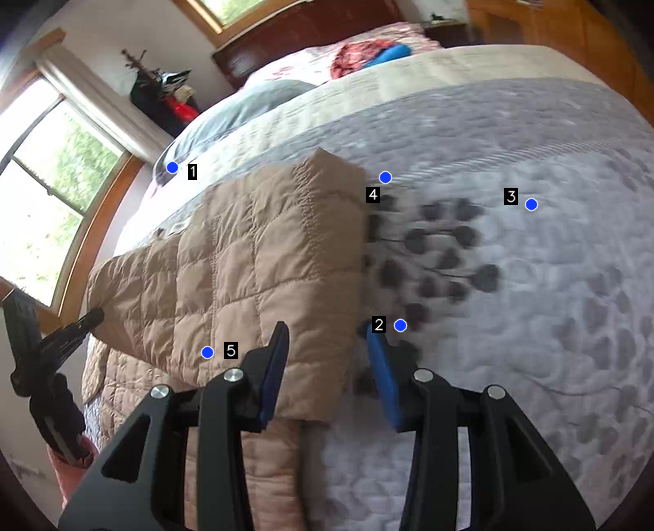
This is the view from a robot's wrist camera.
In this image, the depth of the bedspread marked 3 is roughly 142 millimetres.
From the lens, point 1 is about 860 millimetres away.
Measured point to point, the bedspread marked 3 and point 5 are 284 millimetres apart.
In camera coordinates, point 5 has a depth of 177 millimetres.
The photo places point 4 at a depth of 219 millimetres.
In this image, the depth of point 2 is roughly 161 millimetres.
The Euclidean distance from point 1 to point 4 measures 1019 millimetres.
